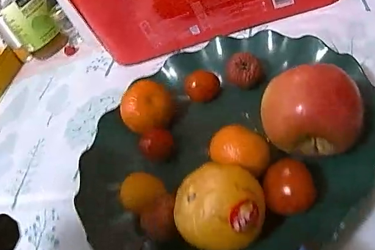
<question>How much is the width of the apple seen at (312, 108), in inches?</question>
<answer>2.6 inches.</answer>
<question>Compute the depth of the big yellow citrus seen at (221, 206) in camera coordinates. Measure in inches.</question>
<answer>7.8 inches.</answer>
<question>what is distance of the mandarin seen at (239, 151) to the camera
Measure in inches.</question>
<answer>9.1 inches.</answer>
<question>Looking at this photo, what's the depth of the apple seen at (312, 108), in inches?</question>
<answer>8.4 inches.</answer>
